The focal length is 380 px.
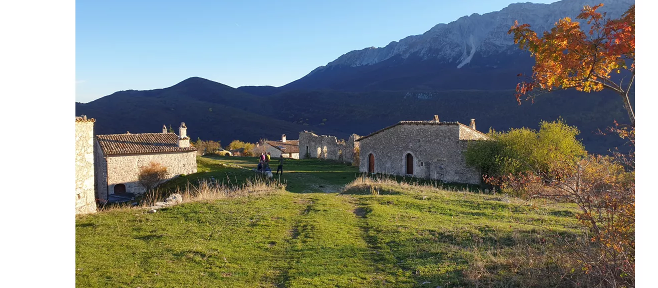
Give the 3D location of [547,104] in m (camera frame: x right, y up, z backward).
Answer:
(39.04, 6.97, -64.80)

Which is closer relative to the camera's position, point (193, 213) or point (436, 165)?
point (193, 213)

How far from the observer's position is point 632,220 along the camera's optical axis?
12.9 ft

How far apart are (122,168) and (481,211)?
66.8ft

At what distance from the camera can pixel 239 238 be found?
27.5 feet

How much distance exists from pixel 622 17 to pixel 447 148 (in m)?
20.0

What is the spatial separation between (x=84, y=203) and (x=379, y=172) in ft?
57.8

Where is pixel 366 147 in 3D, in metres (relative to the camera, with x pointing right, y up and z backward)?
(2.69, -0.23, -26.78)

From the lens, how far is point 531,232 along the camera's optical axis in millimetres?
8330

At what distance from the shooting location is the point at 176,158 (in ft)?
82.3

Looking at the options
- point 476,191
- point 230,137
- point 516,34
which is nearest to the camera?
point 516,34

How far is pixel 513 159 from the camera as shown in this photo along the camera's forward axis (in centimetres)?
1965

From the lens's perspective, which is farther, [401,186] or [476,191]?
[476,191]

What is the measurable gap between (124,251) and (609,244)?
7.71 meters

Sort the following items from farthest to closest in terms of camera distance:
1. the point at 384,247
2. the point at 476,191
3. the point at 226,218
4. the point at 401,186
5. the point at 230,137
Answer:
the point at 230,137 > the point at 476,191 > the point at 401,186 > the point at 226,218 > the point at 384,247

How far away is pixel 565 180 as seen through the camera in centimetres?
446

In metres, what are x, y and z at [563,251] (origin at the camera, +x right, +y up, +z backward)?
(3.64, -1.67, -5.66)

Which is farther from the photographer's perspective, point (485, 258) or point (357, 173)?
point (357, 173)

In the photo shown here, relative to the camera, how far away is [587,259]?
4.69 metres

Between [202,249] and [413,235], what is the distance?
14.5 feet

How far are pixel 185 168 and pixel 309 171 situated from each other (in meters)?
8.15

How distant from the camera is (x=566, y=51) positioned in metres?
4.59

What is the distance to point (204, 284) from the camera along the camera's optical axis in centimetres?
574
